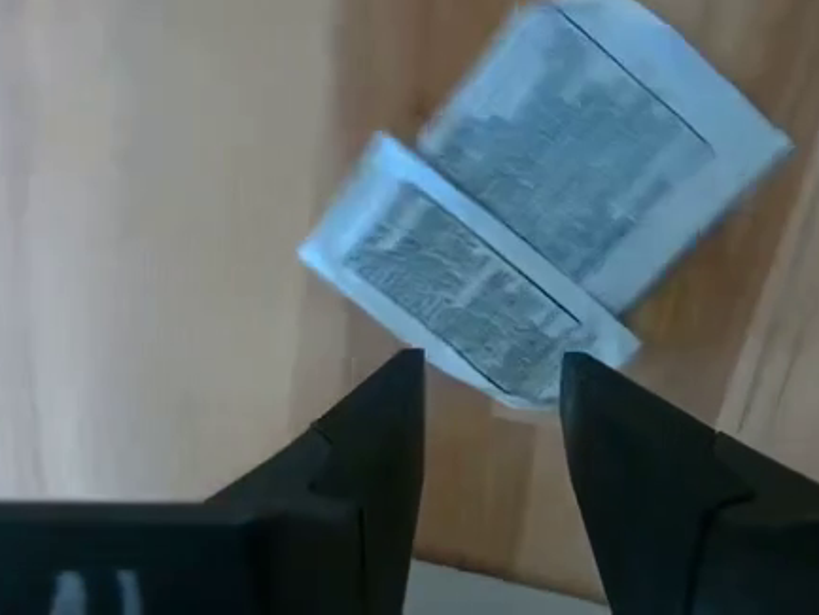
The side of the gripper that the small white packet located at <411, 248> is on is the left.
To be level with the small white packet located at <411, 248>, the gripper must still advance 2.0 centimeters.
